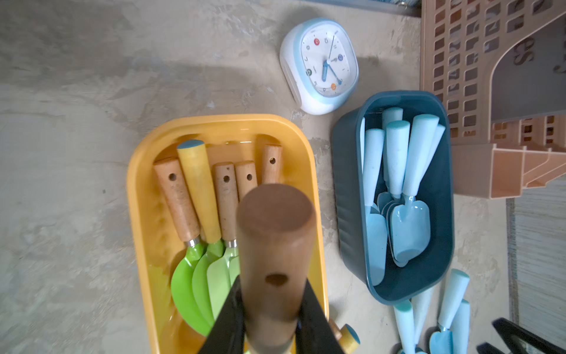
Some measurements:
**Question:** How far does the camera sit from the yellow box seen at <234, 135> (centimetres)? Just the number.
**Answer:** 21.1

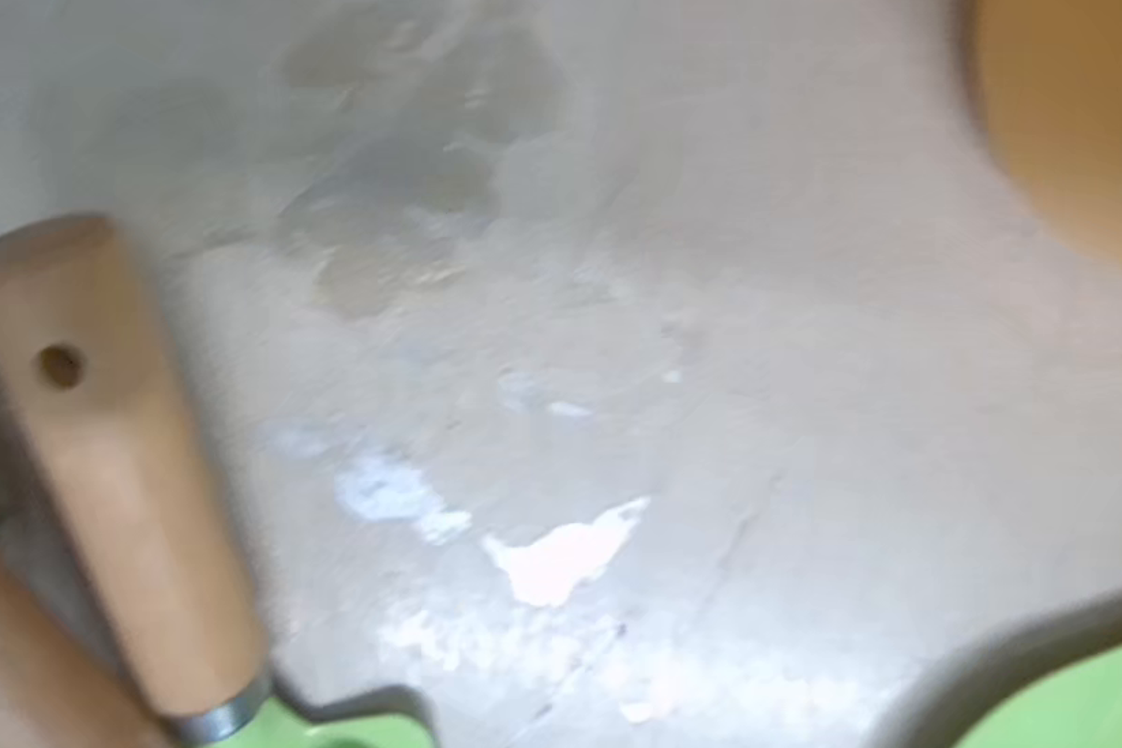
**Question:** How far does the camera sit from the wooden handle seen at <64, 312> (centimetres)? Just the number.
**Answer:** 12.8

